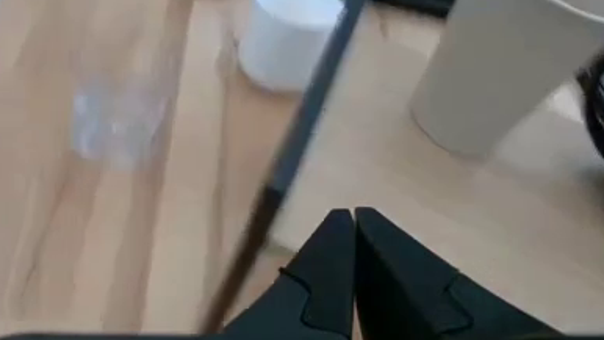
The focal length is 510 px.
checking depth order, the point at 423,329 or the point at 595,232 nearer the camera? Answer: point at 423,329
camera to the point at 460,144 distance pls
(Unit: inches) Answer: 11.2
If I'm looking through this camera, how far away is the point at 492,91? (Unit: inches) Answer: 10.1
